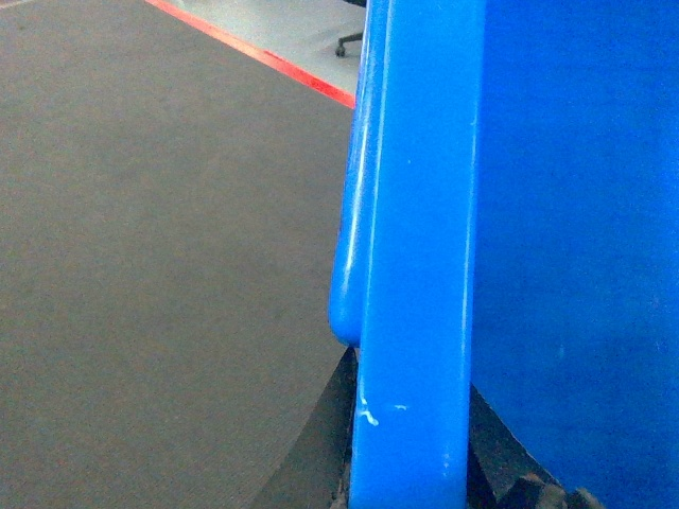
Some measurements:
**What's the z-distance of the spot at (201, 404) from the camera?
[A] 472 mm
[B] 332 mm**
B

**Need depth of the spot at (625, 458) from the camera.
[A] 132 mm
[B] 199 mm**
B

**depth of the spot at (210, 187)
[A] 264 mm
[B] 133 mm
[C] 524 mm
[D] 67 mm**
C

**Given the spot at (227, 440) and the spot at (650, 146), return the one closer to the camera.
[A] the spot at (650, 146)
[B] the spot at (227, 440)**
A

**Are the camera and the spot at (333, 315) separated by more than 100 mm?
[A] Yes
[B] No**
B

